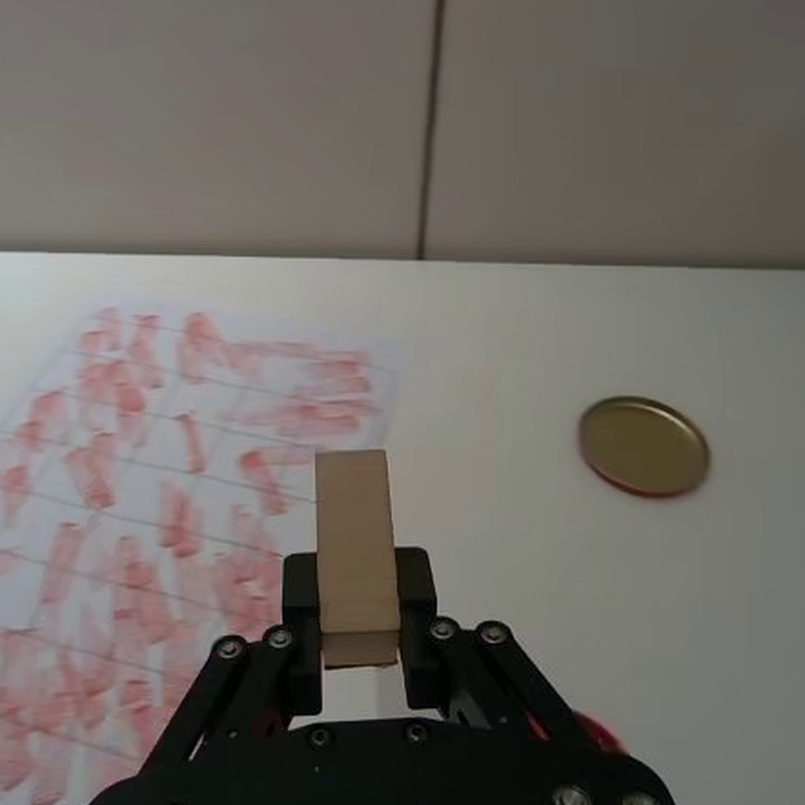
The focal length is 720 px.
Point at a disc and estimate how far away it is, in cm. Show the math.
Pixel: (641, 445)
Edge pixels: (578, 430), (710, 464)
Apparent size = √((710 - 578)² + (464 - 430)²) = 136 px
Actual size ≈ 6.9 cm
Distance = focal length · actual size / apparent size = 720 · 6.9 / 136 = 36.5 cm
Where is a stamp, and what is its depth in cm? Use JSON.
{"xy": [354, 541], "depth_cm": 16.7}
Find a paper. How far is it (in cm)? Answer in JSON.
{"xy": [121, 518], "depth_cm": 34.7}
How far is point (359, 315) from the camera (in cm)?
44.8
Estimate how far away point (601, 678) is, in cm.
29.7
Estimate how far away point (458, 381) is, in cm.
41.0
